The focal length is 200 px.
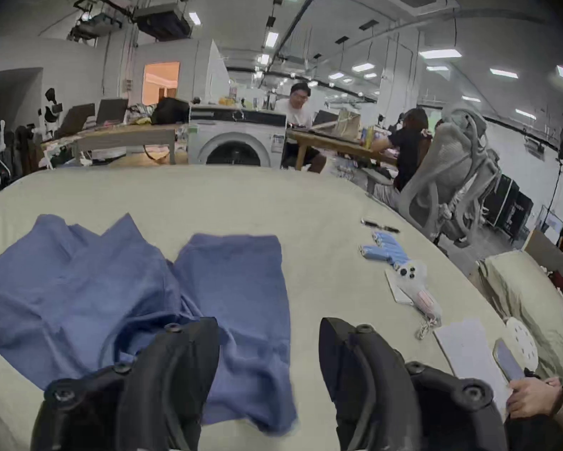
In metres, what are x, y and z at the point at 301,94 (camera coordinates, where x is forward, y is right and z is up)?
(1.818, 0.226, 1.358)

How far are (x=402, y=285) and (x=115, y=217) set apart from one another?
639mm

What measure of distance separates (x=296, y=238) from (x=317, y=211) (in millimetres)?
177

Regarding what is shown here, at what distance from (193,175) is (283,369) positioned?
70.8 cm

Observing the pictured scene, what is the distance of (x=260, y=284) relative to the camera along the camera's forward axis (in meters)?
0.277

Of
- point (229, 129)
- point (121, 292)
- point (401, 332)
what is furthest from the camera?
point (229, 129)

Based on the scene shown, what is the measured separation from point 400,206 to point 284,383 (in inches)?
40.77

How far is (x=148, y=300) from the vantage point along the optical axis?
19.5cm

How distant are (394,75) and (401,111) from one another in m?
1.147

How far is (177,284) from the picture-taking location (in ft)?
0.757

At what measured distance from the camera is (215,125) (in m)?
1.034

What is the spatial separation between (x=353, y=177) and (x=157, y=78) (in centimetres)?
611.8

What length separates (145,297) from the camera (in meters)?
0.193

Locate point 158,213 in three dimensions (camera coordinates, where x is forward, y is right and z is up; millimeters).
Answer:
(419, -289, 30)

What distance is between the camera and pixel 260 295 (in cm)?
26.1

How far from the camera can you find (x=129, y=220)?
32.3 centimetres

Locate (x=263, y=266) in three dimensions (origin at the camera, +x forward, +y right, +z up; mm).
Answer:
(305, -27, -62)

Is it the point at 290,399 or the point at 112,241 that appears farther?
the point at 112,241

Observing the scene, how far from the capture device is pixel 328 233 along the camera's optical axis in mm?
470

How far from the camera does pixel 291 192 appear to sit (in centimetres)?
67.4

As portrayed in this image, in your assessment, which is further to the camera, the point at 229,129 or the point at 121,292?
the point at 229,129

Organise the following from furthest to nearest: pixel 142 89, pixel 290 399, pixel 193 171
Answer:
pixel 142 89 → pixel 193 171 → pixel 290 399

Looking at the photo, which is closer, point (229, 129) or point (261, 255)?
point (261, 255)
